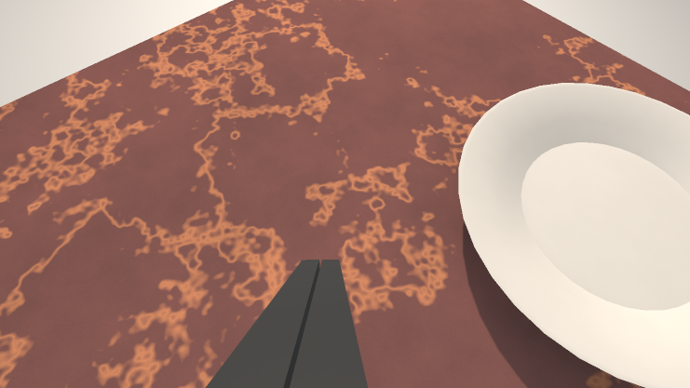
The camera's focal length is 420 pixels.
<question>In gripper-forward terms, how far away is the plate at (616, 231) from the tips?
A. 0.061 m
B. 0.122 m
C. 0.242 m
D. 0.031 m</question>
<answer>B. 0.122 m</answer>
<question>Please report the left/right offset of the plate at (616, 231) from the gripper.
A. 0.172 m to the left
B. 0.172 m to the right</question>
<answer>B. 0.172 m to the right</answer>
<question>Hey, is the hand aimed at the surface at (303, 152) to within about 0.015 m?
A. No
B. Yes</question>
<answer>A. No</answer>
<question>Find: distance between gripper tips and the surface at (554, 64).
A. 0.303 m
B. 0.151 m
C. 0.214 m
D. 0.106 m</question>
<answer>A. 0.303 m</answer>
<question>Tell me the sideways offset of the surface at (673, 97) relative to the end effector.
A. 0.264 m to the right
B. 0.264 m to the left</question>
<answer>A. 0.264 m to the right</answer>
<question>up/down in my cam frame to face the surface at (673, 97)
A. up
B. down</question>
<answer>A. up</answer>
